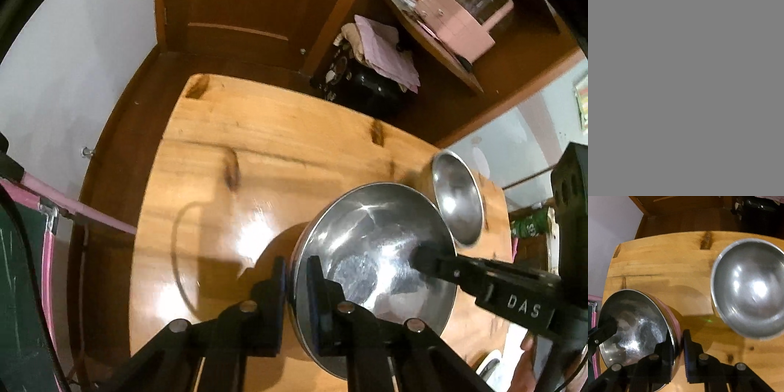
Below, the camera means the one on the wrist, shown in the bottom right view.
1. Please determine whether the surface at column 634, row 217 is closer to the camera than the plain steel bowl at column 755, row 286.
no
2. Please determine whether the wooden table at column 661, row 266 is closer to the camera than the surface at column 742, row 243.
no
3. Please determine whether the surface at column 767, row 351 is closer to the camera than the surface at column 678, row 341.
no
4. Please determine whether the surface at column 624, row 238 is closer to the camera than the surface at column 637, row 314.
no
